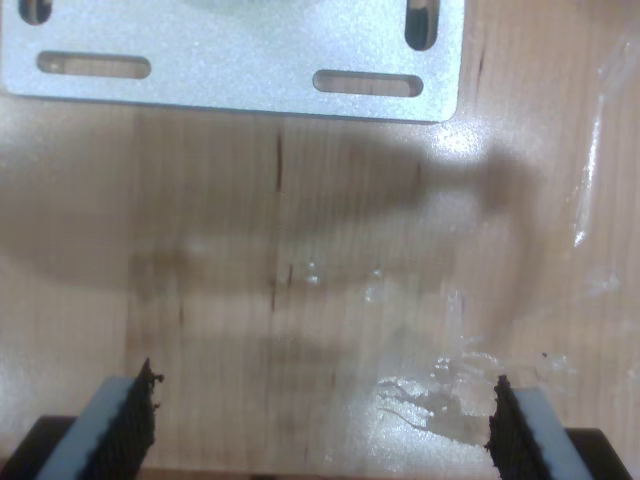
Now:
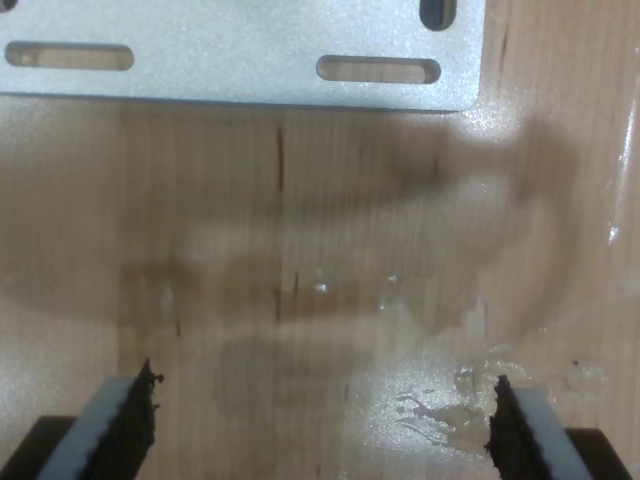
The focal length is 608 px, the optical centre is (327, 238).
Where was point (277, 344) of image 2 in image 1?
[271, 331]
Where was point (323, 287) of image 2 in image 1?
[315, 279]
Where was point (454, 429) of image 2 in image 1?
[432, 414]
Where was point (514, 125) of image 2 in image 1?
[487, 138]
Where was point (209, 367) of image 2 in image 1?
[208, 351]
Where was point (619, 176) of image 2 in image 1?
[584, 184]
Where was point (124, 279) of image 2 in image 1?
[134, 268]
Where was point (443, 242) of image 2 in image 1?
[424, 241]
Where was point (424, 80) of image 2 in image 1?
[408, 94]
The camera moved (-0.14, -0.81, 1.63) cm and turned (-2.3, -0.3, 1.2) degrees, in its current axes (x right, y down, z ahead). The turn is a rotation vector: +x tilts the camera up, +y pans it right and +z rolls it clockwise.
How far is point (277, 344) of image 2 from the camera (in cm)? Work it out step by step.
Match in image 1: (271, 331)
Lens distortion: small
With the camera's turn undone = (271, 331) rotated by (2.3, 0.3, -1.2) degrees = (276, 307)
Disparity in y = 307 - 344 = -37 px
Pixels from centre = 307 - 238 = 69 px
Depth = (focal length × move down - pixels from centre × move ahead) / disparity = (608 × (-0.81) - 69 × 1.63) / (-37) = (-492.48 - 112.47) / (-37) = -604.95 / (-37) = 16.4 cm
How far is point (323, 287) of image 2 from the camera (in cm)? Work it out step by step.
Match in image 1: (315, 279)
Lens distortion: small
With the camera's turn undone = (315, 279) rotated by (2.3, 0.3, -1.2) degrees = (319, 255)
Disparity in y = 255 - 287 = -32 px
Pixels from centre = 255 - 238 = 17 px
Depth = (focal length × move down - pixels from centre × move ahead) / disparity = (608 × (-0.81) - 17 × 1.63) / (-32) = (-492.48 - 27.71) / (-32) = -520.19 / (-32) = 16.3 cm
